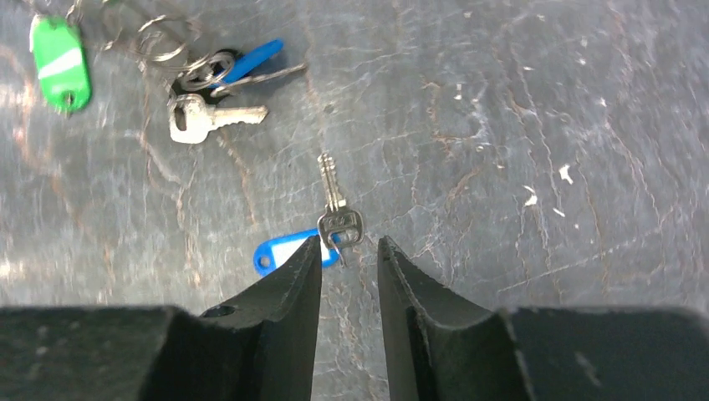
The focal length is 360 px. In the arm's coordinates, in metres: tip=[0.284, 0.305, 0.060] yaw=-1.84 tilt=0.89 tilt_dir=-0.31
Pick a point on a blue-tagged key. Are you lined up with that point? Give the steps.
Blue-tagged key: pixel (277, 250)
Spot straight below the gripper: (344, 231)
Error right in the image ≈ -0.038 m
Error up in the image ≈ -0.010 m
Image right, in the arm's axes = (cos(yaw), sin(yaw)) = (cos(-1.84), sin(-1.84)) = (-0.266, -0.964)
Image up, in the arm's axes = (-sin(yaw), cos(yaw)) = (0.964, -0.266)
Move = error right · image right + error up · image up = -0.038 · (-0.266, -0.964) + (-0.010) · (0.964, -0.266) = (0.000, 0.039) m
New position = tip + move = (0.284, 0.305) + (0.000, 0.039) = (0.284, 0.344) m
Length of the move = √(0.000² + 0.039²) = 0.039 m
Lined up (within 0.02 m)? 0.039 ≥ 0.02, so no
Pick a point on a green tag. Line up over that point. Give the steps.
Green tag: pixel (55, 37)
Spot straight below the gripper: (344, 231)
Error right in the image ≈ -0.157 m
Error up in the image ≈ 0.105 m
Image right, in the arm's axes = (cos(yaw), sin(yaw)) = (cos(-1.84), sin(-1.84)) = (-0.266, -0.964)
Image up, in the arm's axes = (-sin(yaw), cos(yaw)) = (0.964, -0.266)
Move = error right · image right + error up · image up = -0.157 · (-0.266, -0.964) + 0.105 · (0.964, -0.266) = (0.143, 0.123) m
New position = tip + move = (0.284, 0.305) + (0.143, 0.123) = (0.427, 0.428) m
Length of the move = √(0.143² + 0.123²) = 0.189 m
Lined up before moving (within 0.02 m)? 0.189 ≥ 0.02, so no
